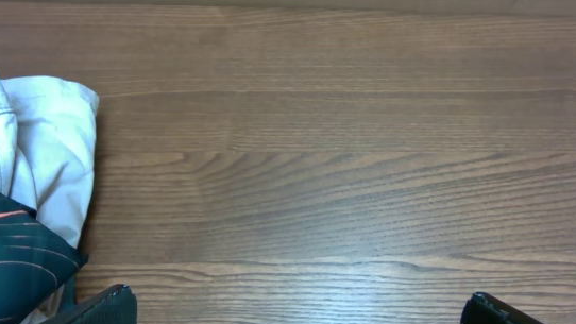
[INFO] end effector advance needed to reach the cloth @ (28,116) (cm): 24
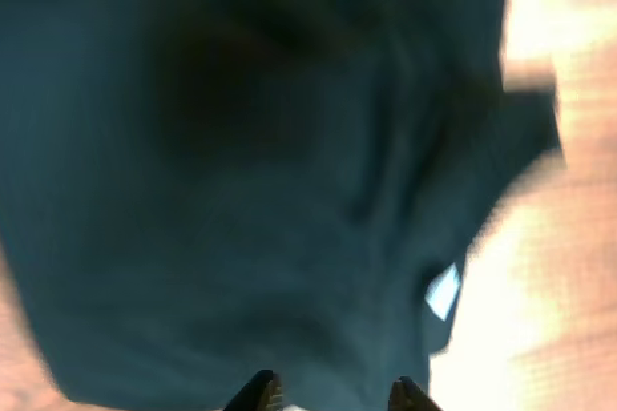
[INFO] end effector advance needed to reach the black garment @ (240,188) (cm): 13
